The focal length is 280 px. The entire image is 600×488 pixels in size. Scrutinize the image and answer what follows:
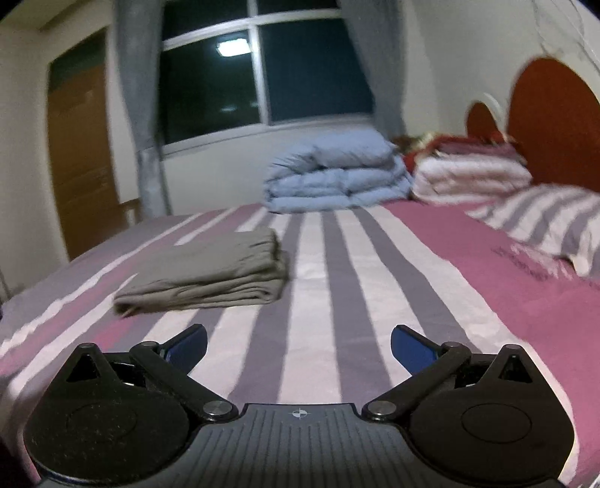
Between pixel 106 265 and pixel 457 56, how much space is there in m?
1.995

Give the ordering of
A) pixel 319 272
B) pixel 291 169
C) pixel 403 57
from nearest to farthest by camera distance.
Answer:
1. pixel 319 272
2. pixel 291 169
3. pixel 403 57

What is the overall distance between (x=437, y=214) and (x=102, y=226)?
7.488 ft

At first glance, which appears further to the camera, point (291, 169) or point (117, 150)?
point (117, 150)

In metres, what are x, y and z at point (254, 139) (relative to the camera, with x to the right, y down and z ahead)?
(-0.303, -0.811, 1.741)

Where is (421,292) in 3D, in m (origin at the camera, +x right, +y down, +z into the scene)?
(0.168, 0.044, 0.361)

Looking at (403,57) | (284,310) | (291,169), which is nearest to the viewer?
(284,310)

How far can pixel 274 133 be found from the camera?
173.2 cm

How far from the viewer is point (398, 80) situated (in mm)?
1503

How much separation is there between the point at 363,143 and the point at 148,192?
4.906 ft

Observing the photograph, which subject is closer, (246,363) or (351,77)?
(246,363)

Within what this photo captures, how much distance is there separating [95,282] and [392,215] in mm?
852

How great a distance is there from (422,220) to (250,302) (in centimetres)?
51.2

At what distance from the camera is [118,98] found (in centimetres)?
152.8

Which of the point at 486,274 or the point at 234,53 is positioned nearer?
the point at 486,274

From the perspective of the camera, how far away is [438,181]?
2.827ft

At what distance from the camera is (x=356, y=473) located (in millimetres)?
38

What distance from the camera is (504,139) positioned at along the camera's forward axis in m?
0.854

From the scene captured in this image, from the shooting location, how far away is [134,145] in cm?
161.2

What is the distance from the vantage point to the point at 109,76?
4.748ft

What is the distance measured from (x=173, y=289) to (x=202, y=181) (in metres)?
1.598

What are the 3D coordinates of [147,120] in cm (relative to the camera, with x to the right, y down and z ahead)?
(-104.9, -96.5, 154.6)

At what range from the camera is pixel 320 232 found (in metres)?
0.689
